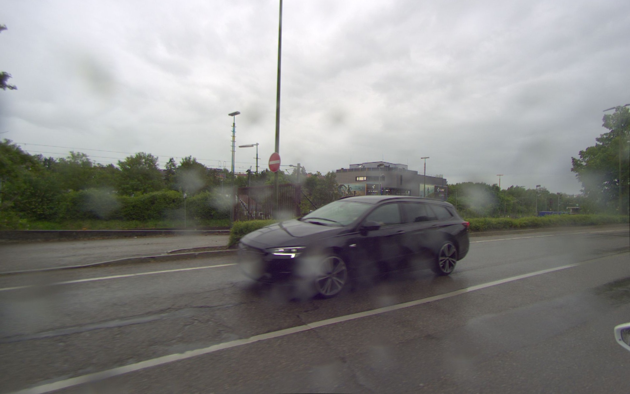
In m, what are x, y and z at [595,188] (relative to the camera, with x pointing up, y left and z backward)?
(0.80, -22.39, -26.03)

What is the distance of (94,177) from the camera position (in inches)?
1849

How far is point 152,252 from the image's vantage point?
26.5 feet

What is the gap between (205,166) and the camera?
2341 inches

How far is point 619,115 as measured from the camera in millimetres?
25843

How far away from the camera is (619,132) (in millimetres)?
25721

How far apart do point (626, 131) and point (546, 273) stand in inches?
1101

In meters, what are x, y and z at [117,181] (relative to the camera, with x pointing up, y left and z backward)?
(2.68, 30.61, -49.46)

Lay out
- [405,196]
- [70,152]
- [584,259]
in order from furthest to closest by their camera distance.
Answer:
[70,152] → [405,196] → [584,259]

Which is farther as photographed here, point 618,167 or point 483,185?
point 483,185

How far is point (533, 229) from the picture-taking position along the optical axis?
569 inches

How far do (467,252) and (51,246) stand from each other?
10143 mm

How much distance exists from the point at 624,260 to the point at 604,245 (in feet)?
9.24

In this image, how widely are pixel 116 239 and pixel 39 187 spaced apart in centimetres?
4034

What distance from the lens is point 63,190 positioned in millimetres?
46332

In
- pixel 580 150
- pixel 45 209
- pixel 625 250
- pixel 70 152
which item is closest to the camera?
pixel 625 250

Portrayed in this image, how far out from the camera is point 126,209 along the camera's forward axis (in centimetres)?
4394

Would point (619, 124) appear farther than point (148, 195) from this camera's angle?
No

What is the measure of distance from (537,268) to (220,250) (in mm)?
6920

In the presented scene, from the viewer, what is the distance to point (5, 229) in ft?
29.0

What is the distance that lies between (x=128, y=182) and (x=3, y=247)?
4625 centimetres

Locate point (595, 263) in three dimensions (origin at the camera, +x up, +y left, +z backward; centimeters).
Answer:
(-141, -635, -738)
